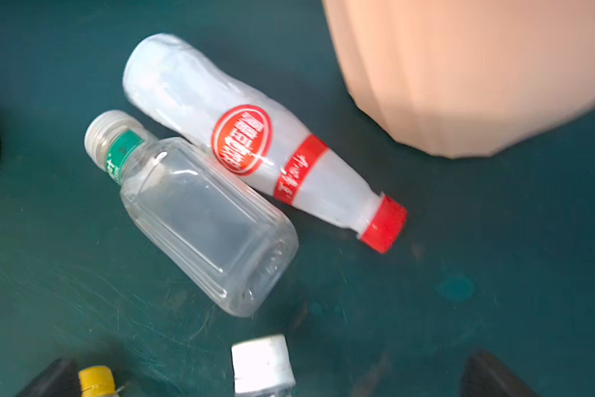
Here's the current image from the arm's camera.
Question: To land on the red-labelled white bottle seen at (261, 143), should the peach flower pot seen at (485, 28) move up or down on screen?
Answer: down

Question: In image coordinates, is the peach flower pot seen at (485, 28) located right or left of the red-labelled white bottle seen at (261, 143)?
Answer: right

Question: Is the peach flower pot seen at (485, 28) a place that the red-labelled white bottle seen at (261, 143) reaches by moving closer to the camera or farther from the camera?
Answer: closer

